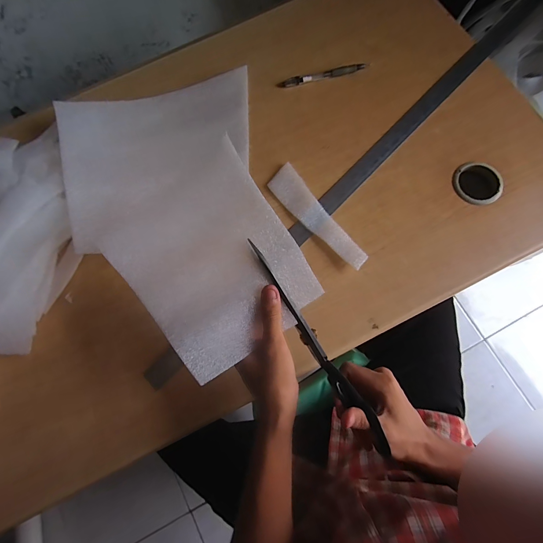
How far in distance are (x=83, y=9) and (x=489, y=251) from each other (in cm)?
122.6

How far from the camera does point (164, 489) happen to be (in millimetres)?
1183

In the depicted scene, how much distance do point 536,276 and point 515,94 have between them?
96.9 cm

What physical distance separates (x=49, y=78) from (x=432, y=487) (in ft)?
4.601

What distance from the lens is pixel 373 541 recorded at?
9.71 inches

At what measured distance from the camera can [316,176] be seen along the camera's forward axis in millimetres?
442

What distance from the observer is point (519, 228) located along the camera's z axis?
1.364ft

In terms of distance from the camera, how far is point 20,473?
1.177ft

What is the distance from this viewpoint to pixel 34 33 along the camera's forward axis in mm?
855

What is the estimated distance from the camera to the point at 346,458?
1.339 ft

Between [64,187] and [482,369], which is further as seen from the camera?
[482,369]

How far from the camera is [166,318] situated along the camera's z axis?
0.282 metres

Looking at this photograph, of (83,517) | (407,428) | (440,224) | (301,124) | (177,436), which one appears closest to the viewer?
(407,428)

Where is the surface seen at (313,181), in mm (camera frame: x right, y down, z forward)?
(62, -134, 440)

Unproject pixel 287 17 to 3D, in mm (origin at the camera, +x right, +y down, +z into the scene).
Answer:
(28, -443, 517)

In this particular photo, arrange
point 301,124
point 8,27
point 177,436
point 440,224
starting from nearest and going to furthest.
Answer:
point 177,436
point 440,224
point 301,124
point 8,27

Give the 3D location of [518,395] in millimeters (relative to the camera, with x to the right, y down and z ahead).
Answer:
(853, 428, 1022)

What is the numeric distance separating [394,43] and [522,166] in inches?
10.96

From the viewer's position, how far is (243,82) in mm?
481

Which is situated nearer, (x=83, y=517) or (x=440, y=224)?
(x=440, y=224)

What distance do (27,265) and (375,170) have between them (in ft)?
1.642

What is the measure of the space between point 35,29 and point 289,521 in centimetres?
129.7

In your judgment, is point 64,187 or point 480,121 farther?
point 480,121
